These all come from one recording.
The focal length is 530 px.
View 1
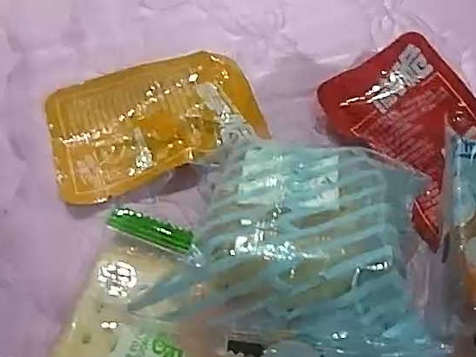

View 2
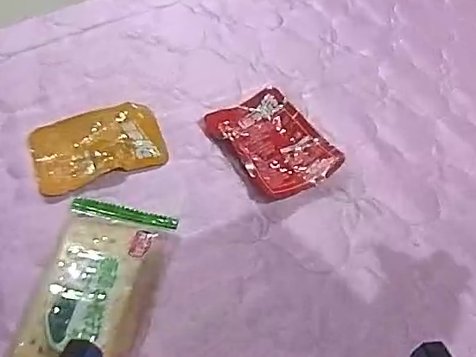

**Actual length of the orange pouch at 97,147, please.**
8.9 cm

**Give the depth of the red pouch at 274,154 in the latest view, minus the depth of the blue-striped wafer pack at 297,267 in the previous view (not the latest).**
19.0 cm

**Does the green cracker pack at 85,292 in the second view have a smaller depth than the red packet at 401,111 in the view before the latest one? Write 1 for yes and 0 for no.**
0

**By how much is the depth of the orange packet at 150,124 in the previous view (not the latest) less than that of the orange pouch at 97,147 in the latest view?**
11.9 cm

